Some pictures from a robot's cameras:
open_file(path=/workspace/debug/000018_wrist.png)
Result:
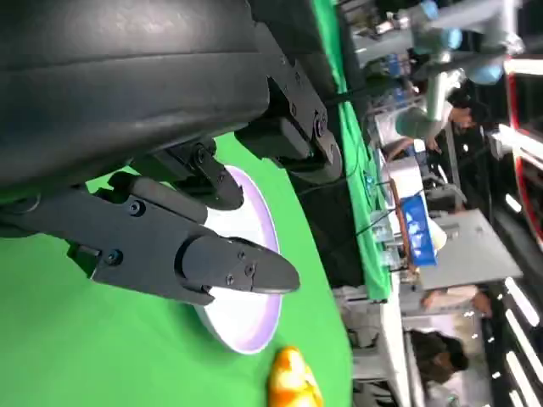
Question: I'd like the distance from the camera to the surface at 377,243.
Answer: 1.08 m.

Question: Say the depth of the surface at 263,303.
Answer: 0.41 m.

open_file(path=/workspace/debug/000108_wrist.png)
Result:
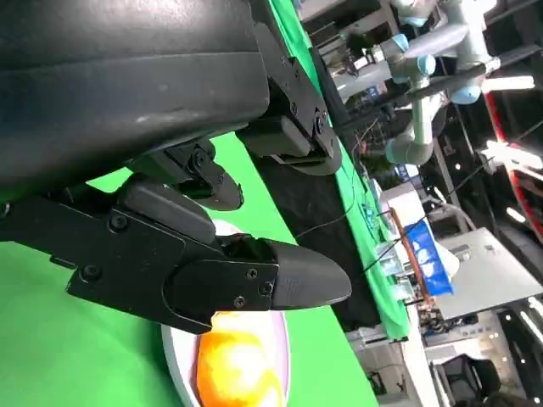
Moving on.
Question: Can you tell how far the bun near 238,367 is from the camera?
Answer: 0.25 m.

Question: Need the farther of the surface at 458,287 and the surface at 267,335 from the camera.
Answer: The surface at 458,287.

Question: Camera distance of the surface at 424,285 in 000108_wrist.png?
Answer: 1.04 m.

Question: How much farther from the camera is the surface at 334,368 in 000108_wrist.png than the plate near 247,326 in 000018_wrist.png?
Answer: 0.18 m.

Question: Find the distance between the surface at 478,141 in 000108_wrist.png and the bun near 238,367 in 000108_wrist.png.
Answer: 6.22 m.

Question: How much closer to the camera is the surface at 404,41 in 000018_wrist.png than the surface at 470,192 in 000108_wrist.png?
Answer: 3.96 m.

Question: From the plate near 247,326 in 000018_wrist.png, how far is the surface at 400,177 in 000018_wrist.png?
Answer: 1.93 m.

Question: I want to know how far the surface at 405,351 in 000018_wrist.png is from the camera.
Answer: 1.64 m.

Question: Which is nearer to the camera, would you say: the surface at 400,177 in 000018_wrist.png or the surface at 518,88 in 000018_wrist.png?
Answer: The surface at 400,177 in 000018_wrist.png.

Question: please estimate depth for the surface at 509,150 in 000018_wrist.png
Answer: 5.18 m.

